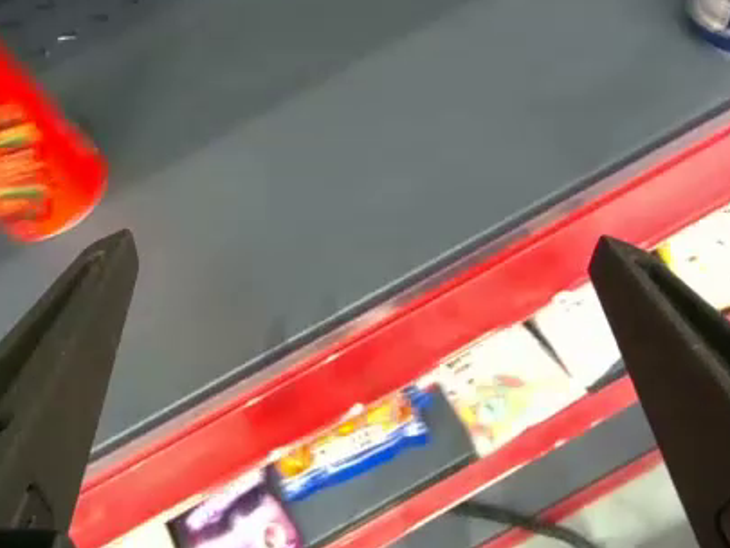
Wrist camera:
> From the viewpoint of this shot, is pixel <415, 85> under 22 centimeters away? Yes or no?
No
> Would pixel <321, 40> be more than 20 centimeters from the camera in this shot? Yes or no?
Yes
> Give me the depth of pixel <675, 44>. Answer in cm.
29.6 centimeters
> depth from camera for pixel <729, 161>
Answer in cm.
28.4 centimeters
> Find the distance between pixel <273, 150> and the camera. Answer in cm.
32.1 centimeters
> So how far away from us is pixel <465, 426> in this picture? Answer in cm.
62.6 centimeters
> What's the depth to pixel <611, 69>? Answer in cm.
29.7 centimeters
